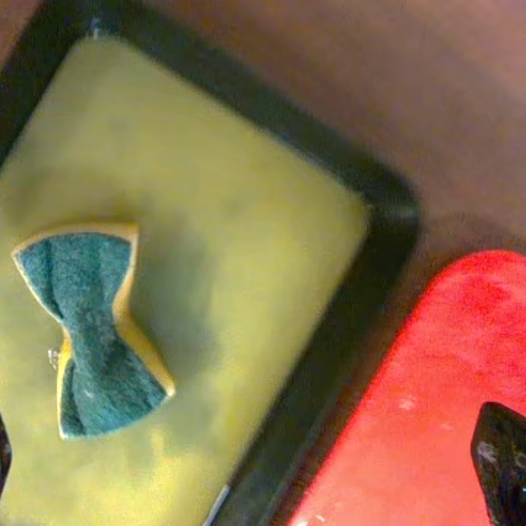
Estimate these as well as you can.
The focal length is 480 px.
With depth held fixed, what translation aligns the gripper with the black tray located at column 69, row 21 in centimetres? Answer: 7.6cm left, 7.7cm up
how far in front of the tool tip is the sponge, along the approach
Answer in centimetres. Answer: 10.9cm
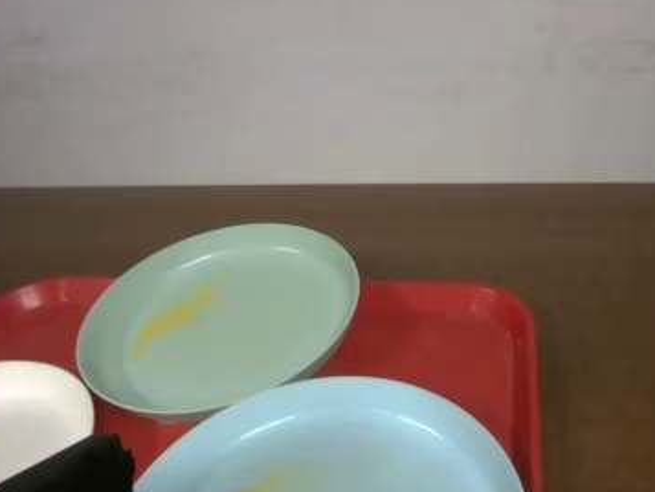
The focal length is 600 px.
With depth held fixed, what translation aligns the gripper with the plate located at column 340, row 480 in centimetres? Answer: 3.6cm left, 15.6cm down
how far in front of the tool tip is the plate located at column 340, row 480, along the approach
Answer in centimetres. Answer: 14.8cm
